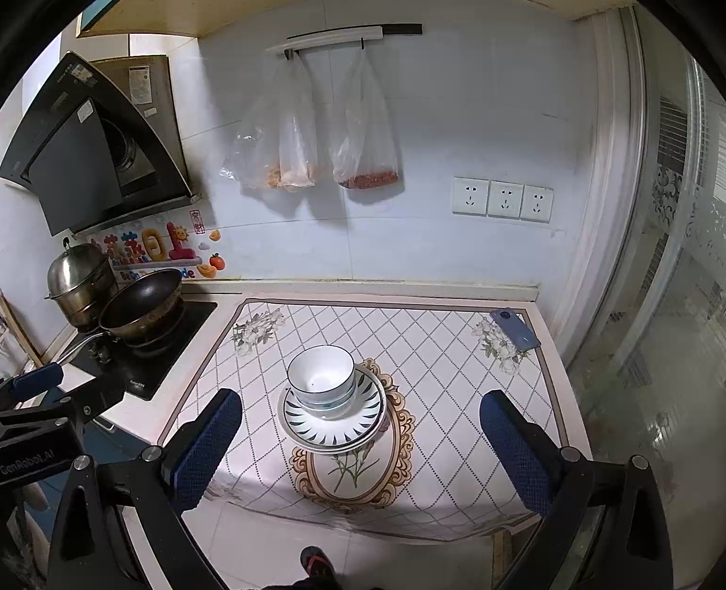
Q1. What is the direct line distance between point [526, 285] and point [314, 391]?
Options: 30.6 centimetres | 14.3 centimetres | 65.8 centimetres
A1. 65.8 centimetres

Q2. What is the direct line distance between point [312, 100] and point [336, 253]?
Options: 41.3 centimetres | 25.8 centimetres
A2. 41.3 centimetres

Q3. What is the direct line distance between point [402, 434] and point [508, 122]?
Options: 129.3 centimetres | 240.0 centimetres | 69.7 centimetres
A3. 69.7 centimetres

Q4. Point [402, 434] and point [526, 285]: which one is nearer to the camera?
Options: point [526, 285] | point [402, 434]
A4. point [402, 434]

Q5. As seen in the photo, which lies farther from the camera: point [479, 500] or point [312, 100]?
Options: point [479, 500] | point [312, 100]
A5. point [312, 100]

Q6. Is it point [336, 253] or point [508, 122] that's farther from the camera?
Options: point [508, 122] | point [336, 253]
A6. point [336, 253]

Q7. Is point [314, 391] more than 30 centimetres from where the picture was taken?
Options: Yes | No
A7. Yes

